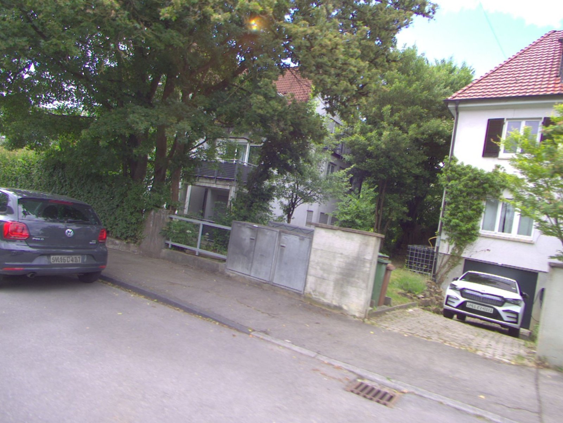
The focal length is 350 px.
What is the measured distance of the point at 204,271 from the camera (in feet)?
26.3

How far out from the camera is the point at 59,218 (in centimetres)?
535

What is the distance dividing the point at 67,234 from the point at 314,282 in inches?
165

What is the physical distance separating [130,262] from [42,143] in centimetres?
426

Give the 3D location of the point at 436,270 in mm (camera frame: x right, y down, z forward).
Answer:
(6537, 2385, 14326)

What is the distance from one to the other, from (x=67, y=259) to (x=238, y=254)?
3.15m

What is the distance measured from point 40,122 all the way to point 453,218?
1416 cm

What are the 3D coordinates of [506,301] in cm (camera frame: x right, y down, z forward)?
(563, 217, 843)

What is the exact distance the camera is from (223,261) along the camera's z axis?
8.38 meters

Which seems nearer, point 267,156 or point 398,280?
point 267,156

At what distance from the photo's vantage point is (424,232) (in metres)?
23.2

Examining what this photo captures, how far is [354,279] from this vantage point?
606 cm

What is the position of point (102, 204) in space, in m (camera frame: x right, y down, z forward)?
(-4.92, -0.18, 9.79)

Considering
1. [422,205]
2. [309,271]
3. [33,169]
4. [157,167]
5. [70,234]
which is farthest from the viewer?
[422,205]

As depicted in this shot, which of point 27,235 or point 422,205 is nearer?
point 27,235

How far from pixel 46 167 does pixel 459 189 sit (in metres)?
15.0

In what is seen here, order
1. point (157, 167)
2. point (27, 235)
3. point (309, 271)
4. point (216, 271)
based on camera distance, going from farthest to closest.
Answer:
point (157, 167) → point (216, 271) → point (309, 271) → point (27, 235)

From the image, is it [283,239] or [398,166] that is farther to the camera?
[398,166]

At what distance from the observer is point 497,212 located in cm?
1362

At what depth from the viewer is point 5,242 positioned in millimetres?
4982

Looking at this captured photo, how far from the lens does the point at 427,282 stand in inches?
531

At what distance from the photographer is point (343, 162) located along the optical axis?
63.7 feet

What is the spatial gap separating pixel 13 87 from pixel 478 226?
1596cm
